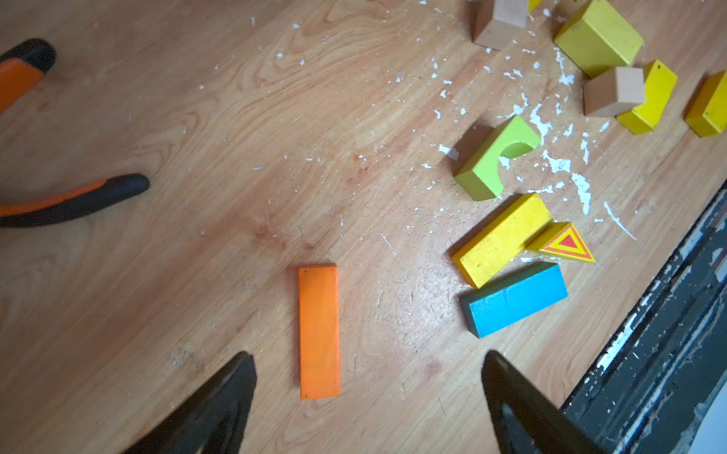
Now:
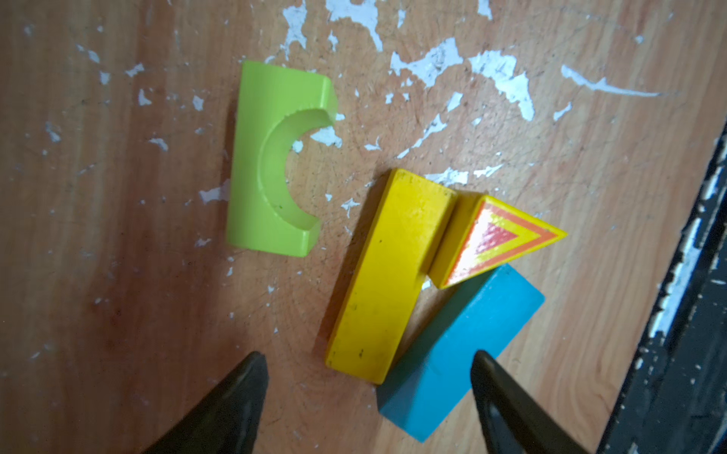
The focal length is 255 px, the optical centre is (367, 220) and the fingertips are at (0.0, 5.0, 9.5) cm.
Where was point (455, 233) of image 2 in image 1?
[549, 233]
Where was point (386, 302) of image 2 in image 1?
[502, 247]
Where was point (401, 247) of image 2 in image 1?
[521, 226]
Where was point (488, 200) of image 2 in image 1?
[573, 225]
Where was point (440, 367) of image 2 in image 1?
[508, 299]
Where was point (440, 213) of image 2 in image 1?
[543, 223]
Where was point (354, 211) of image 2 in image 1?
[498, 200]
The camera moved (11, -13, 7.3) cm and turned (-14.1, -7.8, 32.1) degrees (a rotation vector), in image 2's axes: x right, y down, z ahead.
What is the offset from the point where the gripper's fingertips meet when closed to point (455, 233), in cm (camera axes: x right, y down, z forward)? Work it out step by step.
In image 1: (549, 233)
Lens distortion: small
Corrected for the turn = (549, 233) rotated by (14.1, 7.8, -32.1) degrees = (577, 40)
Shift in y = 40 − 233 = -193 px
Pixels from centre = 40 − 220 = -180 px
Depth = (focal length × move down − pixels from centre × move ahead) ÷ shift = (255 × (-13) − (-180) × 7.3) ÷ (-193) = (-3315 − (-1314)) ÷ (-193) = -2001 ÷ (-193) = 10.4 cm
Right of the camera = (x − centre x) × depth ÷ focal length = (455 − 367) × 10.4 ÷ 255 = 3.6 cm
Down from the camera = (y − centre y) × depth ÷ focal length = (233 − 220) × 10.4 ÷ 255 = 0.5 cm
Offset = (right, down, depth) − fingertips = (3.6, 0.5, 10.4) − (0.0, 5.0, 9.5) = (3.6, -4.5, 0.9) cm
Would the fingertips close on that exact spot? no
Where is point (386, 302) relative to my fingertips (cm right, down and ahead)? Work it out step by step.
In image 1: (502, 247)
Lens distortion: small
Corrected for the turn = (502, 247) rotated by (14.1, 7.8, -32.1) degrees = (530, 90)
Shift in y = 90 − 302 = -212 px
Pixels from centre = 90 − 220 = -130 px
Depth = (focal length × move down − pixels from centre × move ahead) ÷ shift = (255 × (-13) − (-130) × 7.3) ÷ (-212) = (-3315 − (-949)) ÷ (-212) = -2366 ÷ (-212) = 11.2 cm
Right of the camera ≈ 0.8 cm
Down from the camera ≈ 3.4 cm
Offset = (right, down, depth) − fingertips = (0.8, 3.4, 11.2) − (0.0, 5.0, 9.5) = (0.8, -1.6, 1.7) cm
Would the fingertips close on that exact spot? no
